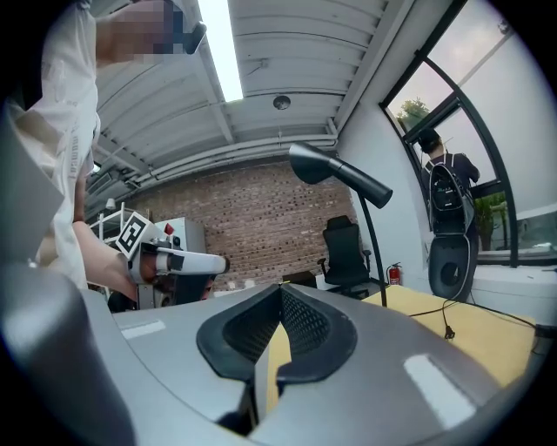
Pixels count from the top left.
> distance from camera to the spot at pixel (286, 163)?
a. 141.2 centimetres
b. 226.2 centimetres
b
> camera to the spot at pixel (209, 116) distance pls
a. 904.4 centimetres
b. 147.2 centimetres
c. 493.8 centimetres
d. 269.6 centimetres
b
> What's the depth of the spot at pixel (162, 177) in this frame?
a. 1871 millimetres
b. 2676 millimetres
a
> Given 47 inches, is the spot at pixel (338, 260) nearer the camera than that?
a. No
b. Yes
a
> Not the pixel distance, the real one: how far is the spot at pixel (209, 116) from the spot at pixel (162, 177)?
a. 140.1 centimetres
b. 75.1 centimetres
a
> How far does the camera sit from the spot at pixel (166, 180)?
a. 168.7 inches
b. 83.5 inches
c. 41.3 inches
b
